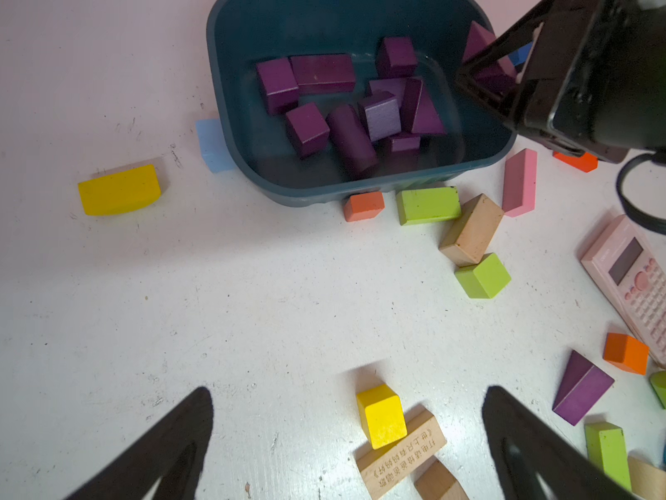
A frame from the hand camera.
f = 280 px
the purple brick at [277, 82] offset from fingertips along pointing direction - 20.7 cm
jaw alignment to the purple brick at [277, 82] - 5.8 cm left, 9.7 cm up
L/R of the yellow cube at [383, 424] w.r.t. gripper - Right
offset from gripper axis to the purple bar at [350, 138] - 0.3 cm right, 5.6 cm up
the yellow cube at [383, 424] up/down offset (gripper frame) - 12.1 cm down
